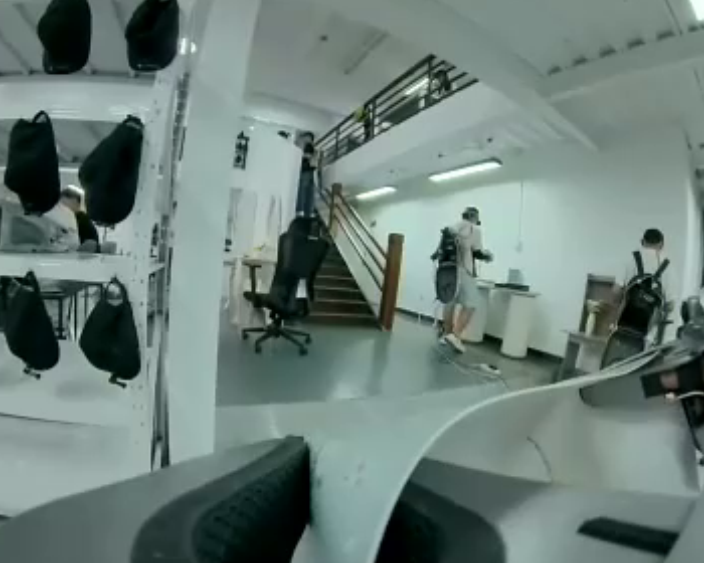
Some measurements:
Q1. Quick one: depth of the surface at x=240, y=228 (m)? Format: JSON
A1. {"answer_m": 5.059}

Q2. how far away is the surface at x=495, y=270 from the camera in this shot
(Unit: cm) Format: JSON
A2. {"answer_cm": 398.3}

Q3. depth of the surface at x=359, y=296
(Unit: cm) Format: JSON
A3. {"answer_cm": 432.0}

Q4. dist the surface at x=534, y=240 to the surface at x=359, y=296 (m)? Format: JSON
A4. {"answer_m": 2.370}

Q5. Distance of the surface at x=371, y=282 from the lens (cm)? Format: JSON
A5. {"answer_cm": 441.7}

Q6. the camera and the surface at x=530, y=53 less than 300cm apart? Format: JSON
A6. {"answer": true}

